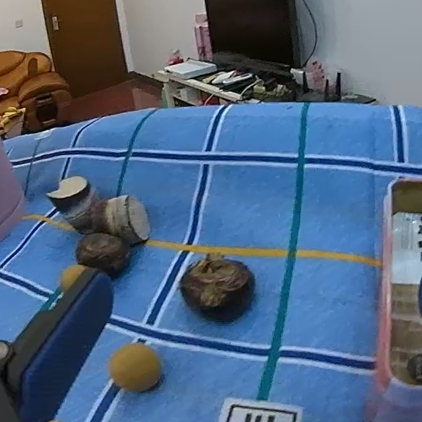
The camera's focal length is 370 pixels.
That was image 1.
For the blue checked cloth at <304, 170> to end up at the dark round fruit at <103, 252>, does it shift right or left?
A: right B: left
B
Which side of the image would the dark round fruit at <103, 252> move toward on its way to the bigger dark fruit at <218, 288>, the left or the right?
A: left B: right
B
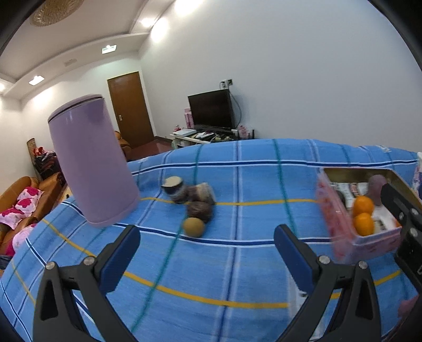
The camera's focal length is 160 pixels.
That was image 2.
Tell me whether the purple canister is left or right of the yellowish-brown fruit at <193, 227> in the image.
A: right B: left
B
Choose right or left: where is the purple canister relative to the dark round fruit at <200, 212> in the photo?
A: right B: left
B
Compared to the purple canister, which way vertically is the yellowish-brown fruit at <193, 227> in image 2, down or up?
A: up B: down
B
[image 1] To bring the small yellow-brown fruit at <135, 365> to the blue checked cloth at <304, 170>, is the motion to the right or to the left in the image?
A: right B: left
A
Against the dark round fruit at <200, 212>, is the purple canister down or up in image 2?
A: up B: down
A
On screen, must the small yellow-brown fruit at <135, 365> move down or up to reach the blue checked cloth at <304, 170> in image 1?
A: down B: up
B
